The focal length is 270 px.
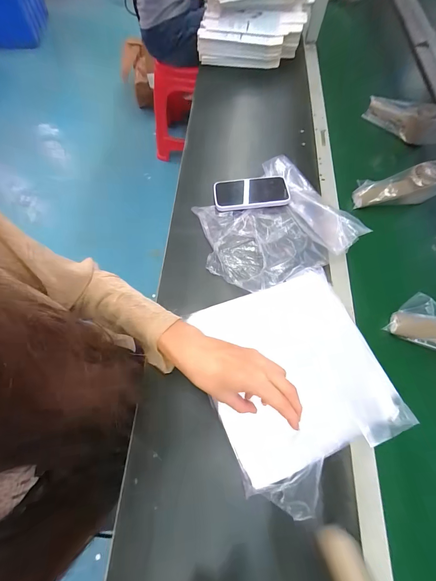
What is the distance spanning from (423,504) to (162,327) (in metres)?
0.45

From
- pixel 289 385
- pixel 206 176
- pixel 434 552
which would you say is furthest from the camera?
pixel 206 176

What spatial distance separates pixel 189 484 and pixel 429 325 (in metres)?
0.46

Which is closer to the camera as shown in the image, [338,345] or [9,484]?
[9,484]

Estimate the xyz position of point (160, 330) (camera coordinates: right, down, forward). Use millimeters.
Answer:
(-67, 46, 313)

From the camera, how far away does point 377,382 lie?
0.39 metres

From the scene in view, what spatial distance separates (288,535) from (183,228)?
537mm

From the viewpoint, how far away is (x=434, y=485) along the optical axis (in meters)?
0.40

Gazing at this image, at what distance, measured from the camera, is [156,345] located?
12.08 inches

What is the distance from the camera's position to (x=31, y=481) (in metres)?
0.23

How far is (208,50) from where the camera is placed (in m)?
0.72

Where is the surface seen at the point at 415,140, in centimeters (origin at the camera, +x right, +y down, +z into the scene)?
(44.8, -34.1, 60.6)

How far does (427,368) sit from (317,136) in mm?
535

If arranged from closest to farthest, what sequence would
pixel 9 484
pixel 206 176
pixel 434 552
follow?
pixel 9 484, pixel 434 552, pixel 206 176

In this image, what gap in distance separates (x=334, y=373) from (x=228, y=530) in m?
0.28

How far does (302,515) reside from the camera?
31.5 centimetres

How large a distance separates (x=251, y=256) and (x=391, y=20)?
120.6 cm

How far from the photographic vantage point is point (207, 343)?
0.30 m

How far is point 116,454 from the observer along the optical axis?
12.41 inches

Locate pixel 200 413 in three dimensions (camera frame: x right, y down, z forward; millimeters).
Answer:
(-32, 230, 500)

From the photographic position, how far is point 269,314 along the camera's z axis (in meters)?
0.45

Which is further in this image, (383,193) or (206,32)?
(206,32)

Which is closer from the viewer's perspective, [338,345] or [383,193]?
[338,345]
